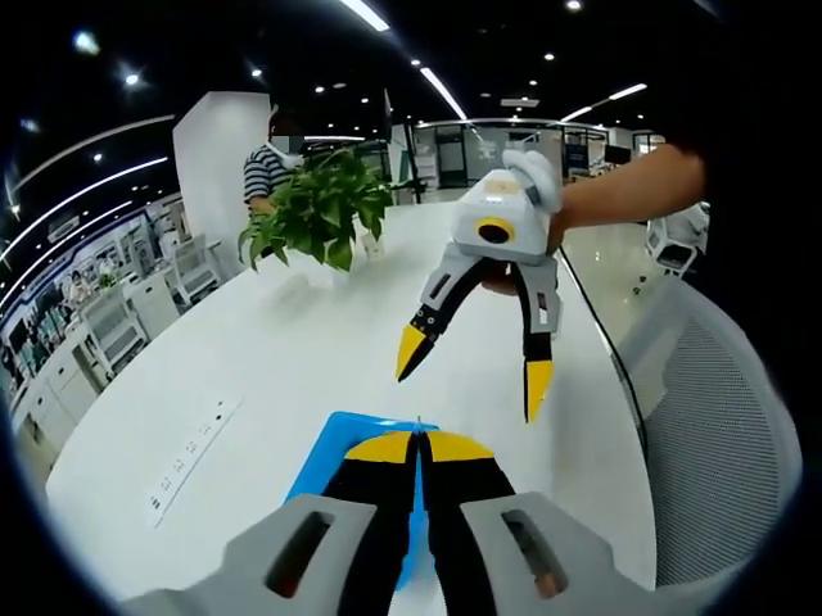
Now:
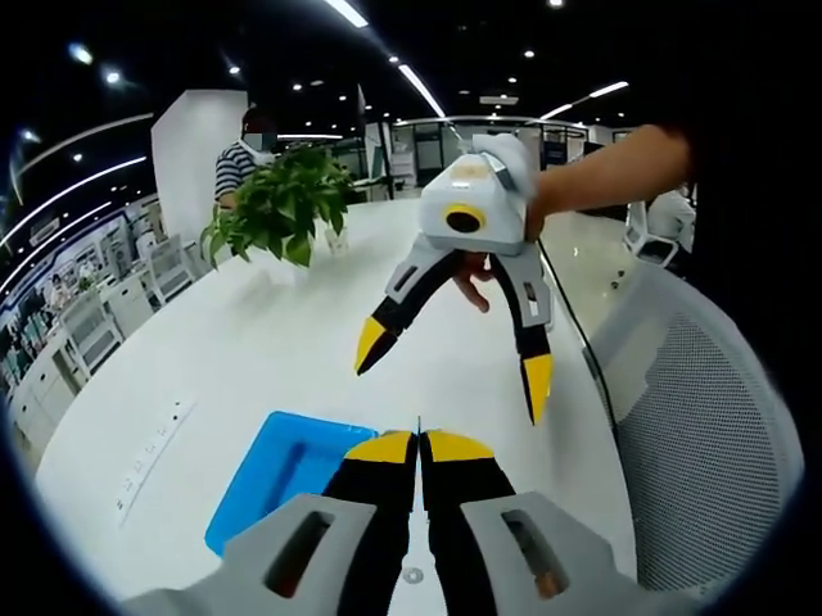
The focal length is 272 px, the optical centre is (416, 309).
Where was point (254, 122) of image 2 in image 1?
[281, 125]
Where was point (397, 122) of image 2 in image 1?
[419, 124]
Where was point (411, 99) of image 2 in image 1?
[433, 101]
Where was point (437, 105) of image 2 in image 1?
[459, 108]
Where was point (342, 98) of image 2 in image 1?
[364, 100]
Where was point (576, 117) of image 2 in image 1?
[596, 119]
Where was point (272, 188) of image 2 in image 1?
[312, 193]
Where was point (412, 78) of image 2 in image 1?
[434, 81]
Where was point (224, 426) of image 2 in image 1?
[273, 425]
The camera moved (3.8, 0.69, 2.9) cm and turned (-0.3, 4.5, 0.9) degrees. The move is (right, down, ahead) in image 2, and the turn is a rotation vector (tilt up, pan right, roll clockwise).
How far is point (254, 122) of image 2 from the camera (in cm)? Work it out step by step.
Same point in image 1: (281, 125)
Lens distortion: too large to triangulate
Estimated depth ≈ 106.8 cm
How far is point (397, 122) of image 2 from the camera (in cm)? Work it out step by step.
Same point in image 1: (419, 124)
Lens distortion: too large to triangulate
Estimated depth ≈ 507.9 cm
